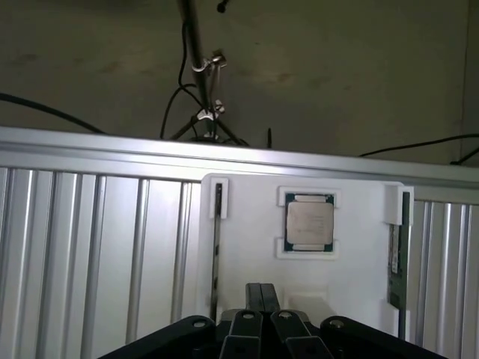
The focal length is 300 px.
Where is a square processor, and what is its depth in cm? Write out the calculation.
Location: (310, 212)
Edges: (308, 250), (309, 194)
Apparent size = sqrt((309 - 308)**2 + (250 - 194)**2) = 56 px
Physical size ~ 5.0 cm
Depth = focal length * physical size / apparent size = 300 * 5.0 / 56 = 26.8 cm
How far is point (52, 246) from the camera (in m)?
0.268
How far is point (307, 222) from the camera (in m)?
0.262
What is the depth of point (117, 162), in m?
0.274
